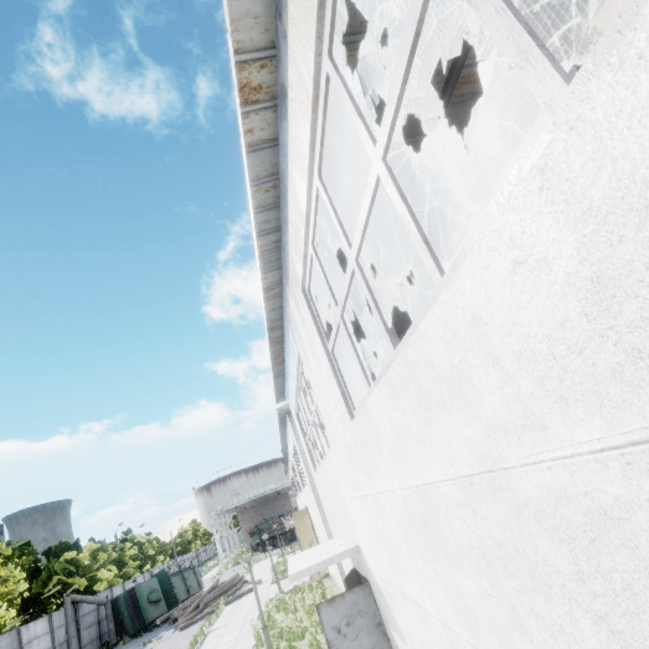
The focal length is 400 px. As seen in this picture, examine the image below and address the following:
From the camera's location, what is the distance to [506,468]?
6.43ft

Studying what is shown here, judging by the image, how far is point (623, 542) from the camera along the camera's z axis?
53.1 inches

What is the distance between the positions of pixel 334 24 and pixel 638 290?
8.74 feet

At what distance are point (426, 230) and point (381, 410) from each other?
199cm

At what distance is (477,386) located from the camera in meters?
2.04

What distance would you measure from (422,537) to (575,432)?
2.72 metres

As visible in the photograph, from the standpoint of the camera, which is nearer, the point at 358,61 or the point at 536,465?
the point at 536,465

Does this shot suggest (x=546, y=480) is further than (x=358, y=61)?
No

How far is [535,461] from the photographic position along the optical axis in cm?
172

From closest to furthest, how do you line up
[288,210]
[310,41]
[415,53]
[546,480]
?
[546,480]
[415,53]
[310,41]
[288,210]

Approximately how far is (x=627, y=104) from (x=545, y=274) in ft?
1.82

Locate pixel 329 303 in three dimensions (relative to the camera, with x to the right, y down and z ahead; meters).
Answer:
(0.15, -0.46, 9.35)

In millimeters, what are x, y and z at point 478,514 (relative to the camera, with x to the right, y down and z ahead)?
(984, 1214, 2397)

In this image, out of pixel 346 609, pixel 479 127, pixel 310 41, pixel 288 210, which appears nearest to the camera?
pixel 310 41

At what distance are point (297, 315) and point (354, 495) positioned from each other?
10.7ft

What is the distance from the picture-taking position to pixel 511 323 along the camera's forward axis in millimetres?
1653

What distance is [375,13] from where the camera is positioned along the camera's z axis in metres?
4.01

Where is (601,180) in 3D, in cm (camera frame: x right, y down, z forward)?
(80, -41, 113)

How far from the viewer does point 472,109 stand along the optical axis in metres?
5.78

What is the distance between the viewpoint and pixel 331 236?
6.99m

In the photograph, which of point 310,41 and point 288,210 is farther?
point 288,210

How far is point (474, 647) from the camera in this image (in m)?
3.07

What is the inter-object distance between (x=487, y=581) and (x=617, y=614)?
3.98ft
